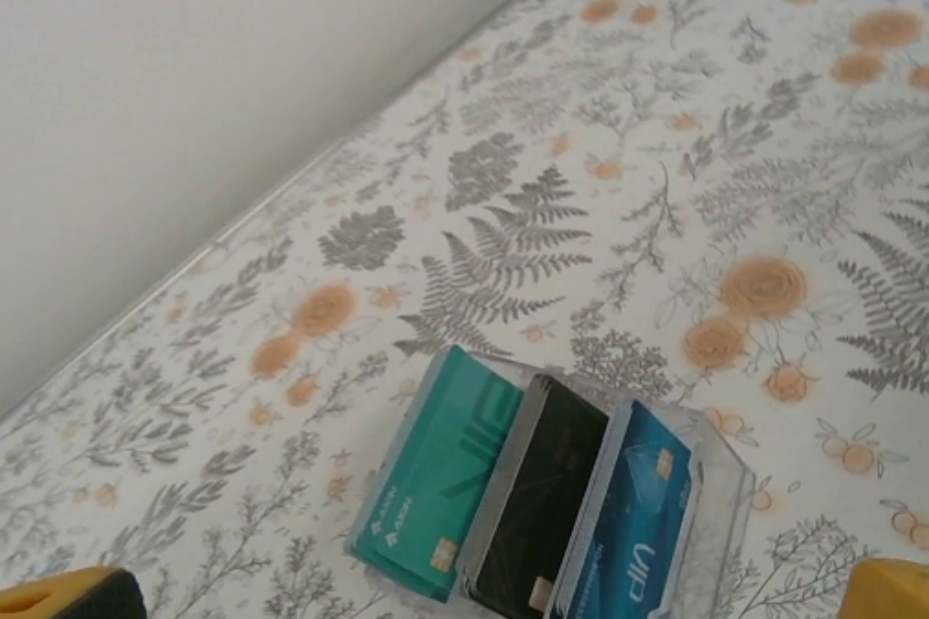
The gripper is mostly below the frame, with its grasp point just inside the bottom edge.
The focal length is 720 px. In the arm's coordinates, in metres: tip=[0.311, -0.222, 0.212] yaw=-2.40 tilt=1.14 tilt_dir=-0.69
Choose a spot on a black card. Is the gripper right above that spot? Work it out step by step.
Black card: at (512, 583)
Spot straight below the gripper: below the image
Offset right in the image ~ -0.039 m
Offset up in the image ~ 0.058 m
Image right, in the arm's axes = (cos(yaw), sin(yaw)) = (cos(-2.40), sin(-2.40)) = (-0.737, -0.675)
Image up, in the arm's axes = (-sin(yaw), cos(yaw)) = (0.675, -0.737)
Move = offset right * image right + offset up * image up = -0.039 * (-0.737, -0.675) + 0.058 * (0.675, -0.737) = (0.068, -0.016) m
Goal = tip + move = (0.311, -0.222) + (0.068, -0.016) = (0.379, -0.238) m
Length of the move = sqrt(0.068**2 + (-0.016)**2) = 0.070 m
Lined up (within 0.02 m)? 0.070 >= 0.02, so no
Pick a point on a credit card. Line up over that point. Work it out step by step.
Credit card: at (622, 550)
Spot straight below the gripper: below the image
Offset right in the image ~ 0.000 m
Offset up in the image ~ 0.071 m
Image right, in the arm's axes = (cos(yaw), sin(yaw)) = (cos(-2.40), sin(-2.40)) = (-0.737, -0.675)
Image up, in the arm's axes = (-sin(yaw), cos(yaw)) = (0.675, -0.737)
Move = offset right * image right + offset up * image up = 0.000 * (-0.737, -0.675) + 0.071 * (0.675, -0.737) = (0.048, -0.052) m
Goal = tip + move = (0.311, -0.222) + (0.048, -0.052) = (0.359, -0.274) m
Length of the move = sqrt(0.048**2 + (-0.052)**2) = 0.071 m
Lined up already (within 0.02 m)? 0.071 >= 0.02, so no
